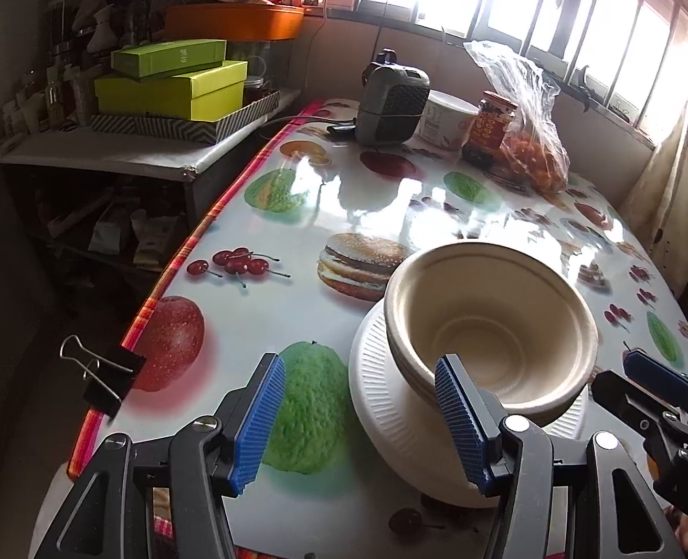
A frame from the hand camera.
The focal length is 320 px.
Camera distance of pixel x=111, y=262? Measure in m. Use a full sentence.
In camera coordinates, pixel x=111, y=262 has a depth of 0.569 metres.
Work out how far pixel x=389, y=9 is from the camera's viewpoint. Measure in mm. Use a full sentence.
Looking through the camera, pixel x=389, y=9 is about 554 millimetres away.
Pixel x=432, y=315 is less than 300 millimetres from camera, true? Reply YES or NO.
YES
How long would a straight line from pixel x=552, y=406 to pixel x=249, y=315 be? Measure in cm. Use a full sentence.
A straight line from pixel x=552, y=406 to pixel x=249, y=315 would be 20.2 centimetres long.
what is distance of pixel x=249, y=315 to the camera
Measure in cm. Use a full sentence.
Along the camera's viewing axis, pixel x=249, y=315 is 22.9 centimetres out.
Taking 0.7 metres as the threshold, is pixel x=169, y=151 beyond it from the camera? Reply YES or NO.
NO
